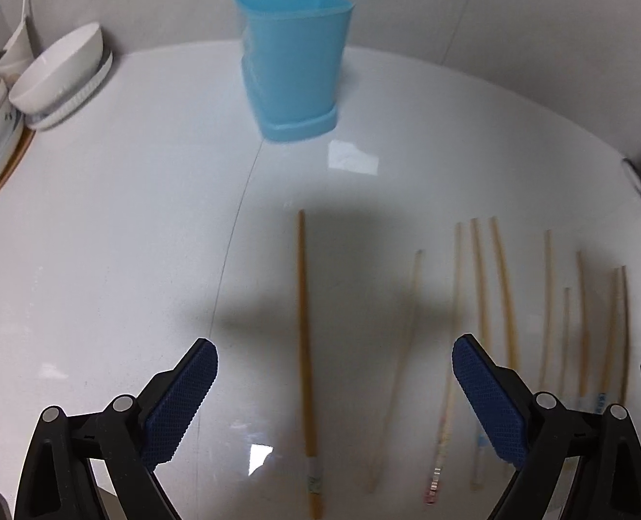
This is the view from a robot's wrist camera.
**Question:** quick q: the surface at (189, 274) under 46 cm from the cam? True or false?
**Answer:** True

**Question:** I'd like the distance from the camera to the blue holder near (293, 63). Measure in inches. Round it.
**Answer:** 7

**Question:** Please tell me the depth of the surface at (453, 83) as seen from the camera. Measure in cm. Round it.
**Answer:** 32

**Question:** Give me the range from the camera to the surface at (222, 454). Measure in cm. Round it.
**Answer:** 17

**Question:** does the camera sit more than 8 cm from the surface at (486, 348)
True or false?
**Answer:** True

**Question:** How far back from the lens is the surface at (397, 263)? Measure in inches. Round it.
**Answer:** 9

